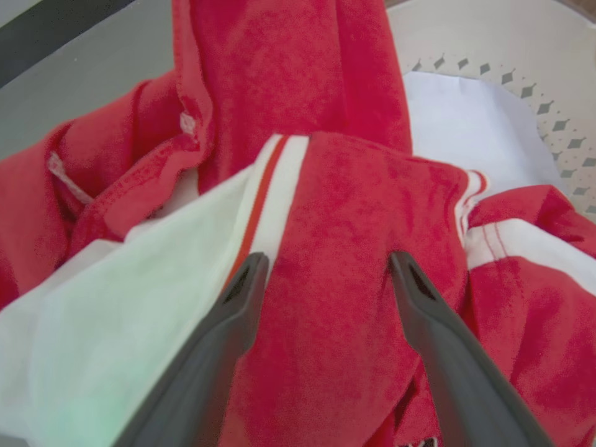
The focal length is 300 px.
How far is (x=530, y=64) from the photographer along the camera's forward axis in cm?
14.3

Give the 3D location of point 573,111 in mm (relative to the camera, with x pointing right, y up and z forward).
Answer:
(137, 56, 138)

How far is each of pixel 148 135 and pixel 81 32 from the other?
0.279m

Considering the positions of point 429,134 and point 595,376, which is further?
point 429,134

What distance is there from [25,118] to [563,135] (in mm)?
425

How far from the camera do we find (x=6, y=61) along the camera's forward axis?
29.8 cm

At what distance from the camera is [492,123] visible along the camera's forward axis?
17.1 cm

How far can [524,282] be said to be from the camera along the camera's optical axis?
10.5 centimetres

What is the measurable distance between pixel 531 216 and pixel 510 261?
34 mm

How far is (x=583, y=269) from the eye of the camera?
4.40 inches

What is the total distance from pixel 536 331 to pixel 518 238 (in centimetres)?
3.7

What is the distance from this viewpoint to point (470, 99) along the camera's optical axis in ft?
0.565

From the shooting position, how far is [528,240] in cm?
11.5

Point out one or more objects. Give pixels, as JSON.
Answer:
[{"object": "clothing", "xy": [334, 186]}]

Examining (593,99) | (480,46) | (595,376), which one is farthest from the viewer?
(480,46)

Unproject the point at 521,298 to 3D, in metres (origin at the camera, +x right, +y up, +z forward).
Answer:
(0.082, -0.027, 0.102)

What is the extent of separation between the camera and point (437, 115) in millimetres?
176

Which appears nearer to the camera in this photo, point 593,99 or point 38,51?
point 593,99
